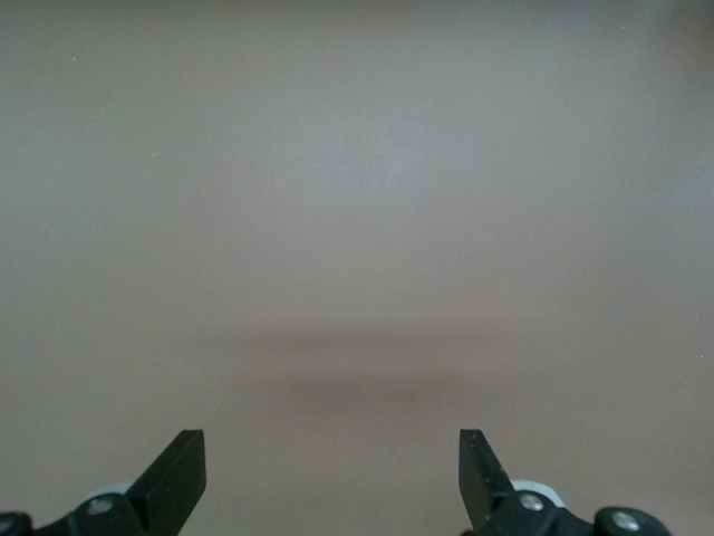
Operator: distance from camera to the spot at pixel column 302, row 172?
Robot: approximately 60.7cm
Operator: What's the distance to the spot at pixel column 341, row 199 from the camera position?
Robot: approximately 60.9cm
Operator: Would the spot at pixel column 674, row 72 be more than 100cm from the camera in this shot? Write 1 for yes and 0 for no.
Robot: 0
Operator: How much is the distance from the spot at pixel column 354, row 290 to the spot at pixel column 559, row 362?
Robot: approximately 31.7cm
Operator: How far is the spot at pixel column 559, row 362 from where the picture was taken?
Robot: approximately 62.7cm
